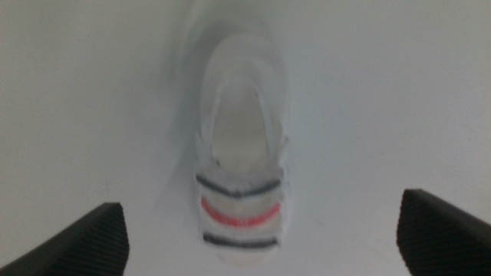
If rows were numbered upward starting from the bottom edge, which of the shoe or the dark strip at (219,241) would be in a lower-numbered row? The dark strip
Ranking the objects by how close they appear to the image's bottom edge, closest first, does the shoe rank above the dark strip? No
